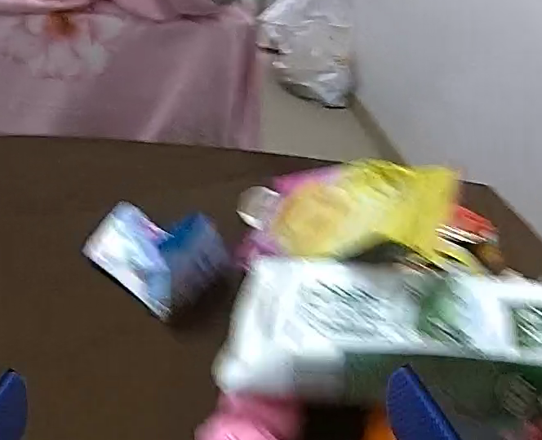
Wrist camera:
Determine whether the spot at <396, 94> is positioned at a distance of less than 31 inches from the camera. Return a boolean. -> false
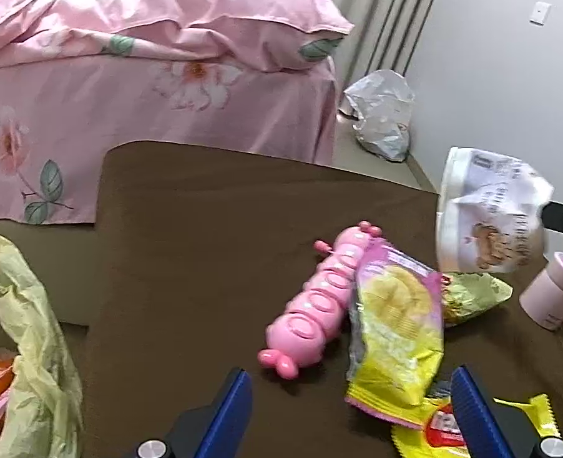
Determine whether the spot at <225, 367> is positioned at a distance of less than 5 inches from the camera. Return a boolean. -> false
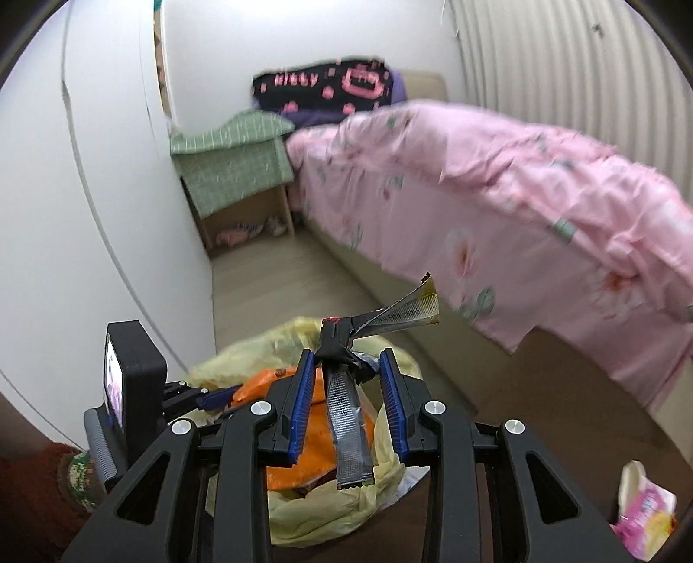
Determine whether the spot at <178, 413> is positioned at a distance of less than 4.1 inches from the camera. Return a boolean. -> false
